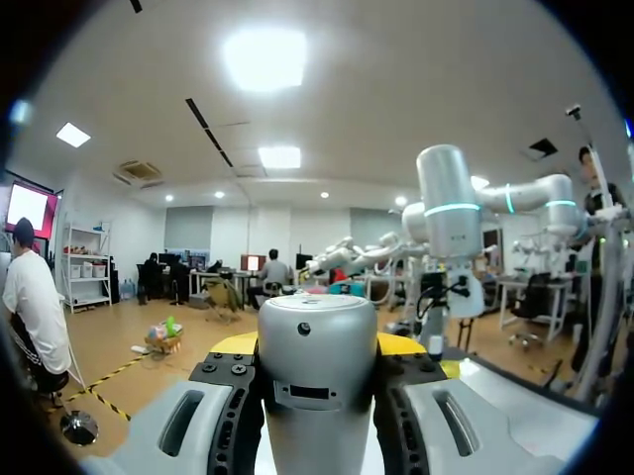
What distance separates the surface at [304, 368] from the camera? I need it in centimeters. 6.5 cm.
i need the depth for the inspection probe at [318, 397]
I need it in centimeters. 6.3 cm.
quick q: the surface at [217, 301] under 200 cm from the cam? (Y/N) N.
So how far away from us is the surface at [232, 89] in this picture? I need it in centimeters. 145.7 cm.
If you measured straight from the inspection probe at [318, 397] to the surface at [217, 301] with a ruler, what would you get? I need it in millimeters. 3611 mm.
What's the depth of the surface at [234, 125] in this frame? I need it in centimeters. 204.6 cm.
